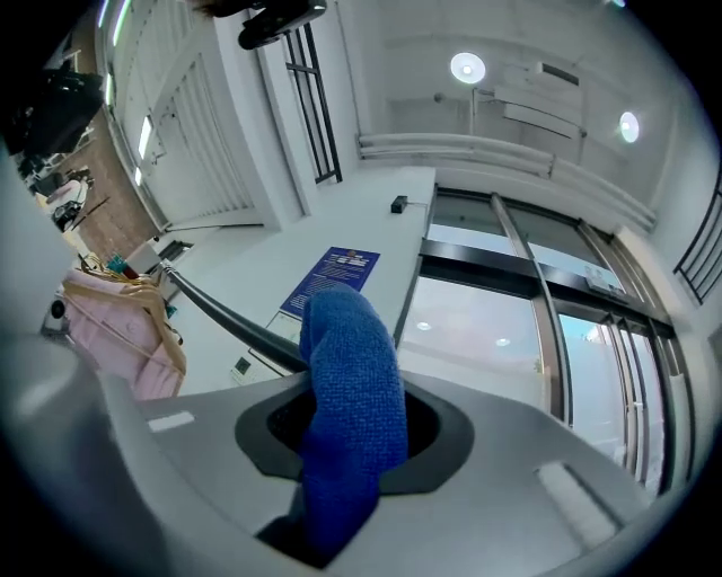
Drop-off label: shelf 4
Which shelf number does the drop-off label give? The label gives shelf 4.
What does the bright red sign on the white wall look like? The sign on the white wall is not red; it is dark blue or purple with lighter text on it.
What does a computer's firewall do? Blocks unwanted network traffic
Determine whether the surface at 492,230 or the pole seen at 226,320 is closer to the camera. The pole seen at 226,320.
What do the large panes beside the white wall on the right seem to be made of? They seem to be made of glass, set in dark metal frames.
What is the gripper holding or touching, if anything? It seems to be holding or touching a blue, fuzzy piece of cloth.
